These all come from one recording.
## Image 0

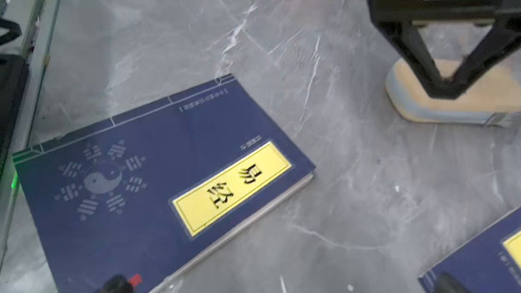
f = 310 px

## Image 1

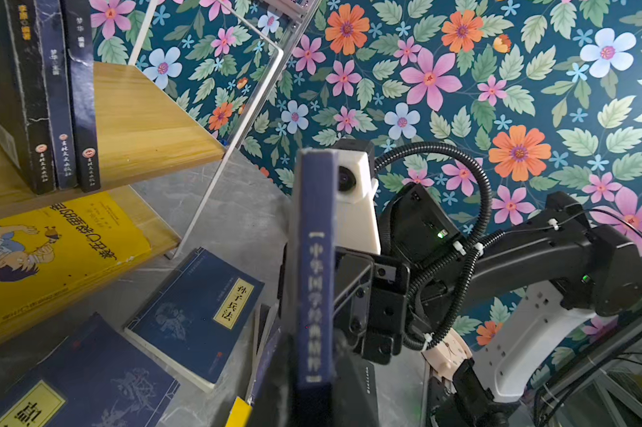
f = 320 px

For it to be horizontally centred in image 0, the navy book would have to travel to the right.
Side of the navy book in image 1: left.
